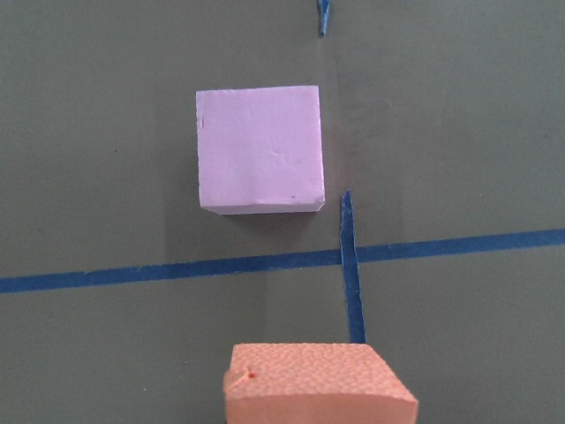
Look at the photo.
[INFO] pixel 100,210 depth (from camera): 262mm.
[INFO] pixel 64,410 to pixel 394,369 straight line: 204mm.
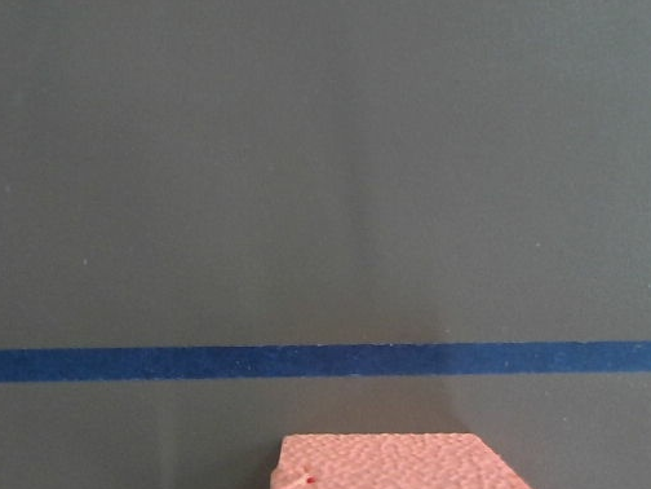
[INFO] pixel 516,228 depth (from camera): 189mm.
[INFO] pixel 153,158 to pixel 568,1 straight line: 143mm.
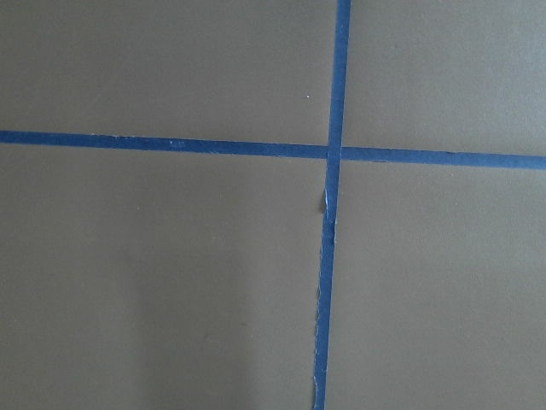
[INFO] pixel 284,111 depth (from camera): 304mm.
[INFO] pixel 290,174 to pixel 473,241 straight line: 151mm.
